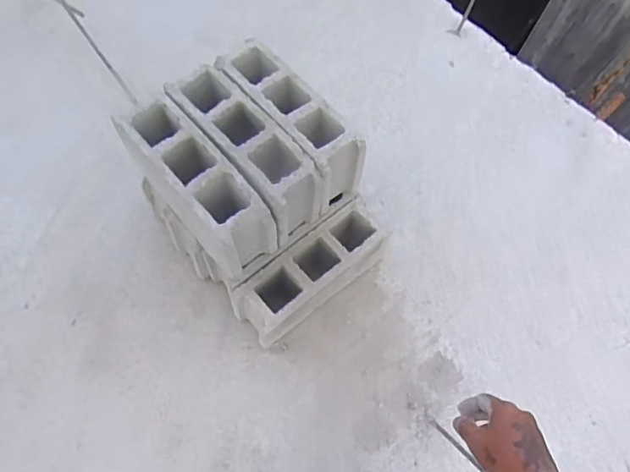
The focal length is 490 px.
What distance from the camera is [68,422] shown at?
1.084 meters

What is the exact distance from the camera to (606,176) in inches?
56.57

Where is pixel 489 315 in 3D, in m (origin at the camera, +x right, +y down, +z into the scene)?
(0.449, 0.205, 1.252)

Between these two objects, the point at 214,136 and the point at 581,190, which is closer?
the point at 214,136

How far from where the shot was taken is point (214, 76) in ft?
3.393

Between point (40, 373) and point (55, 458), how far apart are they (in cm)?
19.3

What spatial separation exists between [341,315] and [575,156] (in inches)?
34.57

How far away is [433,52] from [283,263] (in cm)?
95.3

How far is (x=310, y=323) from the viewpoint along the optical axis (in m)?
1.204

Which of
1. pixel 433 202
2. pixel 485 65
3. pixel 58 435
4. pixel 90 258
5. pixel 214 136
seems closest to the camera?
pixel 214 136

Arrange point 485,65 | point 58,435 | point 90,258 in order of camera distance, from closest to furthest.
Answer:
point 58,435 < point 90,258 < point 485,65

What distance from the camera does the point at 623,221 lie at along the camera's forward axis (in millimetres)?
1370

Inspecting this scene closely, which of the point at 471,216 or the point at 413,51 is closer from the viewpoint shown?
the point at 471,216

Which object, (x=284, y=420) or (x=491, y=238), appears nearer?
(x=284, y=420)

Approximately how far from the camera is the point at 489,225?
53.45 inches

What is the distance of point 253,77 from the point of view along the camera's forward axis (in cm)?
108.1

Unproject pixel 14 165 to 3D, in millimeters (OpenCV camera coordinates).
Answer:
(-833, -196, 1353)

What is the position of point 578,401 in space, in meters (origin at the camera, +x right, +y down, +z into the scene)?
(0.642, 0.403, 1.186)

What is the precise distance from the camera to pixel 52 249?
49.14 inches

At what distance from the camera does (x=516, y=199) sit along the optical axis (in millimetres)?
1405

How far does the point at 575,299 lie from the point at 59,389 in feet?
4.248

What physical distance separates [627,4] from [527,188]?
1.570 meters

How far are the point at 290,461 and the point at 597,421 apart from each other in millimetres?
736
